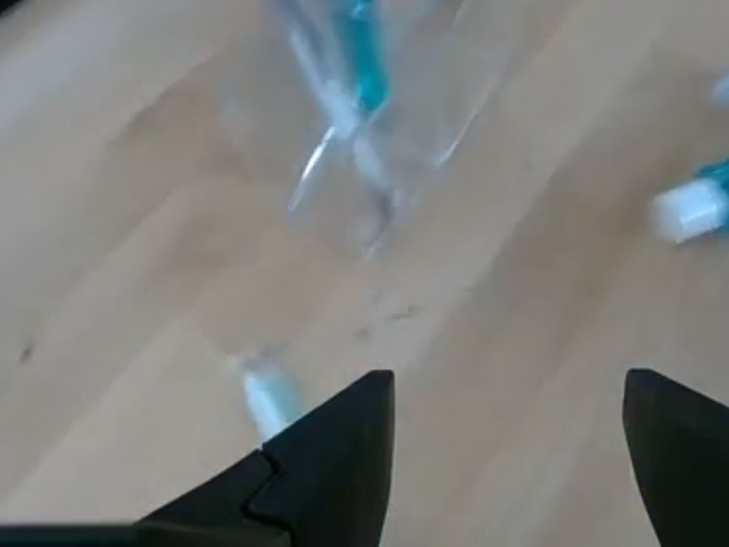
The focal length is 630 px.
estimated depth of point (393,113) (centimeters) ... 30.7
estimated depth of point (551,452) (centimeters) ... 23.0
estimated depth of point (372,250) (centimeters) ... 27.7
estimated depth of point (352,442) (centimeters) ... 7.8
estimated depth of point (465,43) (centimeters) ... 32.2
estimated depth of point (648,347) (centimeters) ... 24.1
